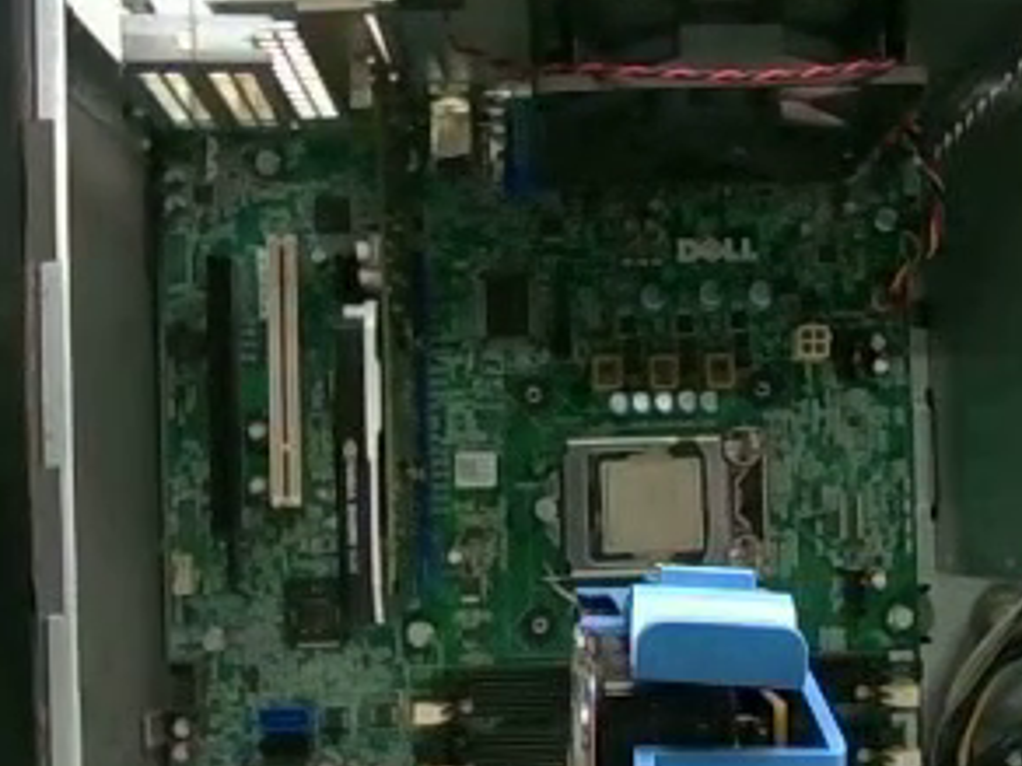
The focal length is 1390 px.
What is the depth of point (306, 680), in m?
0.444
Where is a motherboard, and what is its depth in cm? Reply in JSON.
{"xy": [470, 393], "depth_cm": 45.0}
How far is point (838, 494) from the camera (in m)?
0.454
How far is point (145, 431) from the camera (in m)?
0.432
